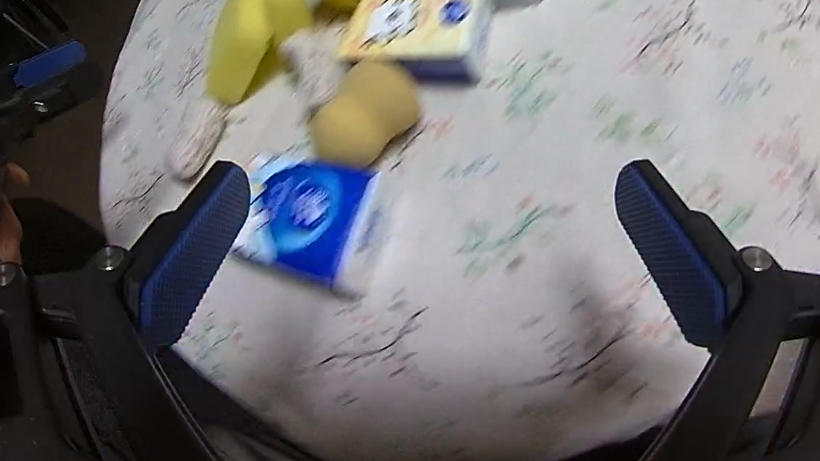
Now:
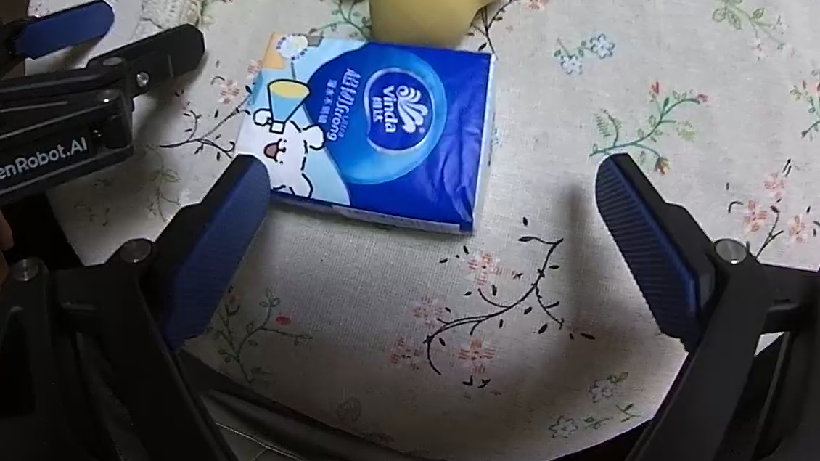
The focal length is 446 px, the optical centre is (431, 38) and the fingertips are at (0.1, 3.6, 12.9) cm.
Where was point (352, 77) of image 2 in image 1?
[288, 183]
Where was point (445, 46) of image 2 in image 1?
[353, 166]
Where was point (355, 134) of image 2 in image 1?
[284, 218]
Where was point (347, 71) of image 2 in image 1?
[286, 179]
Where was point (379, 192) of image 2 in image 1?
[293, 256]
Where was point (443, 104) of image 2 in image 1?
[337, 204]
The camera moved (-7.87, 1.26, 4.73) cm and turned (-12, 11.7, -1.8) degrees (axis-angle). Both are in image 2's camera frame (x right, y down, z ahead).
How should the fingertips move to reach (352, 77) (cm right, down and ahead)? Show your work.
In image 1: (288, 183)
Lens distortion: too large to triangulate
Depth by eye ≈ 12.7 cm
Right of the camera = (x - centre x) * depth / focal length = (352 - 431) * 12.7 / 446 = -2.2 cm
Down from the camera = (y - centre y) * depth / focal length = (77 - 38) * 12.7 / 446 = 1.1 cm
Offset = (right, down, depth) - fingertips = (-2.2, 1.1, 12.7) - (0.1, 3.6, 12.9) = (-2.3, -2.5, -0.2) cm
Is that point where the fingertips would close? no
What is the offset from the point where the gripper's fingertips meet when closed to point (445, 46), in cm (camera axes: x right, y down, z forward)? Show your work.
In image 1: (353, 166)
Lens distortion: small
With the camera's turn undone = (353, 166) rotated by (12, -11.7, 1.8) degrees = (256, 70)
Shift in x = 256 - 445 = -189 px
Pixels from centre = 256 - 431 = -175 px
Depth = (focal length * move right - pixels from centre * move ahead) / shift = (446 * (-7.87) - (-175) * 4.73) / (-189) = (-3510.02 - (-827.75)) / (-189) = -2682.27 / (-189) = 14.2 cm
Right of the camera = (x - centre x) * depth / focal length = (445 - 431) * 14.2 / 446 = 0.4 cm
Down from the camera = (y - centre y) * depth / focal length = (46 - 38) * 14.2 / 446 = 0.3 cm
Offset = (right, down, depth) - fingertips = (0.4, 0.3, 14.2) - (0.1, 3.6, 12.9) = (0.3, -3.3, 1.3) cm
Is that point where the fingertips would close? no
